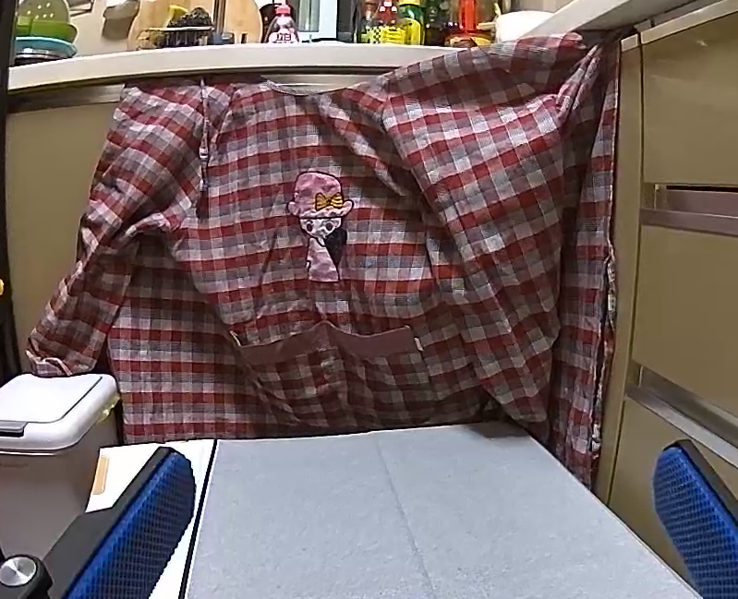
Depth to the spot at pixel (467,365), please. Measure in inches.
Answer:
Around 29 inches
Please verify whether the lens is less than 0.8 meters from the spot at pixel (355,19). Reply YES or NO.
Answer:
NO
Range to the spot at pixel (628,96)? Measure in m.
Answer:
Around 0.50 meters
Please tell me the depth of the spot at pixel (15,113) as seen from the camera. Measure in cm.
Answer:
Around 76 centimeters
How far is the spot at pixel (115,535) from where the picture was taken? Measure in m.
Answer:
Around 0.08 meters
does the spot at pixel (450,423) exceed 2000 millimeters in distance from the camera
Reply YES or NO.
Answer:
NO
